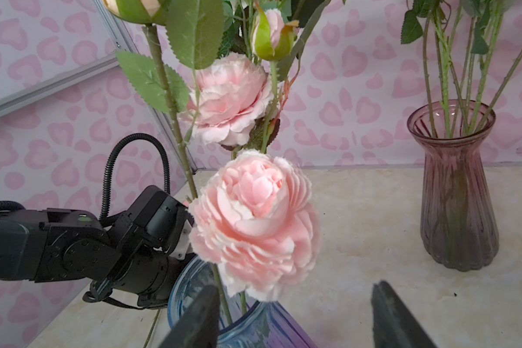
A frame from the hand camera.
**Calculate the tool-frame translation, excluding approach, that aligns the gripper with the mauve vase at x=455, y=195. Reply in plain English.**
To line the gripper up with the mauve vase at x=455, y=195 in its own frame, it should move 214 mm to the right and 150 mm down.

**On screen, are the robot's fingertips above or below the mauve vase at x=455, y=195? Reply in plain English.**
The robot's fingertips appear below the mauve vase at x=455, y=195 in the picture.

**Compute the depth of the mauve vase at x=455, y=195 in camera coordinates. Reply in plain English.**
Around 378 mm.

